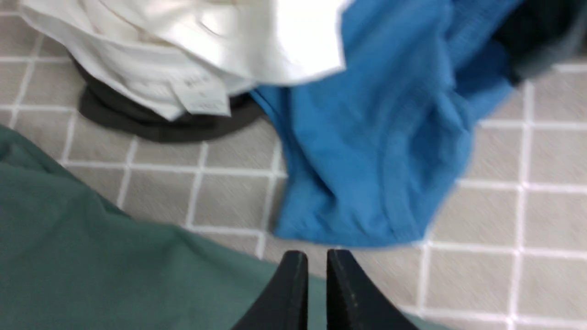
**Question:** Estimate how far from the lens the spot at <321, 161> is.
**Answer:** 22.2 centimeters

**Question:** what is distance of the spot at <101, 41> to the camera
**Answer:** 20.3 centimeters

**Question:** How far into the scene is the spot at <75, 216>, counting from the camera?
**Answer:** 25.2 centimeters

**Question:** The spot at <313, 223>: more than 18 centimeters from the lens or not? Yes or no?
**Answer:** yes

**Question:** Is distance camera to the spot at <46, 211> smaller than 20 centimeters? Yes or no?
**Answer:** no

